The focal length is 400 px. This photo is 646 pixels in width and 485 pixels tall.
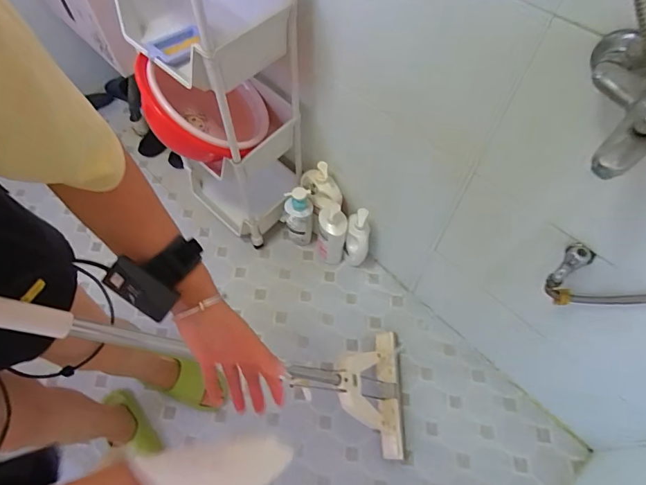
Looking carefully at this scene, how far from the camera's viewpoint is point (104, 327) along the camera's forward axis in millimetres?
510

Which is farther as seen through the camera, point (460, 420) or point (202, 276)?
point (460, 420)

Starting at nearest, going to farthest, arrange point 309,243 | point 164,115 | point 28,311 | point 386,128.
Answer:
point 28,311 < point 164,115 < point 386,128 < point 309,243

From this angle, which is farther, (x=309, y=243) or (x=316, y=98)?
(x=309, y=243)

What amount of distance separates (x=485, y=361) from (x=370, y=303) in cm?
34.2

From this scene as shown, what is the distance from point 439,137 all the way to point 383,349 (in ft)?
1.87

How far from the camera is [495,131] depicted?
806 mm

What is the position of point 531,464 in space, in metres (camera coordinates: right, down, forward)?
(0.507, 0.543, 1.013)

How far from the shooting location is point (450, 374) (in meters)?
1.11

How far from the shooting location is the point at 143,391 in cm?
106.9

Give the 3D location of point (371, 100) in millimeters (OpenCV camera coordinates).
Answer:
(110, -328, 938)

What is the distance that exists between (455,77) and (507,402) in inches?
32.47

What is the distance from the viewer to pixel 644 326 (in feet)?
2.26

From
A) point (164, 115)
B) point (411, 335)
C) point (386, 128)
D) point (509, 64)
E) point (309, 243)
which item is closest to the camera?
point (509, 64)

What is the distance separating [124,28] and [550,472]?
1.41m

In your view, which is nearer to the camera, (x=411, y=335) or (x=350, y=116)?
(x=350, y=116)

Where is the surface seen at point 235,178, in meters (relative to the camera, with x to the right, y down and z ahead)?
(-0.273, -0.199, 1.232)

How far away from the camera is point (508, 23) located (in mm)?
630

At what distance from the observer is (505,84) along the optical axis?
0.73 meters

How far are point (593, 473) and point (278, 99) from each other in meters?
1.18

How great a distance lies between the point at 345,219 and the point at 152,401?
718mm

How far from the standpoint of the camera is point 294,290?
1.22 metres

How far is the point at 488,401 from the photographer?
1082mm
